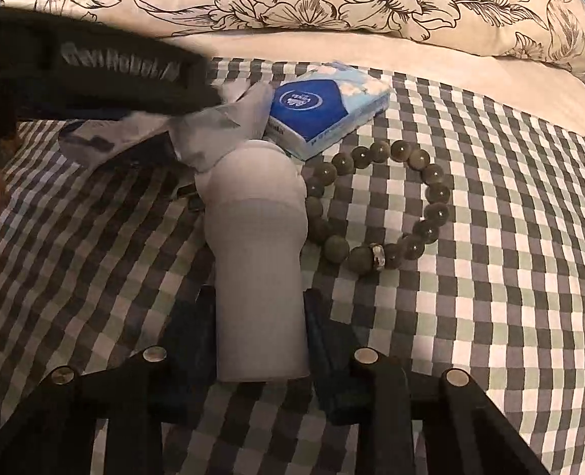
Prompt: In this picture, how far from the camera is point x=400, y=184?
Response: Approximately 0.158 metres

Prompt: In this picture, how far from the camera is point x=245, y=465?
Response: Approximately 0.092 metres

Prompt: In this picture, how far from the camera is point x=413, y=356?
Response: Approximately 0.114 metres

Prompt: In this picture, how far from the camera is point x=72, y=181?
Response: Approximately 0.164 metres

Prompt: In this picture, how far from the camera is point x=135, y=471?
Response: Approximately 0.040 metres

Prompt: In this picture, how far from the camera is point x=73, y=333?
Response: Approximately 0.114 metres

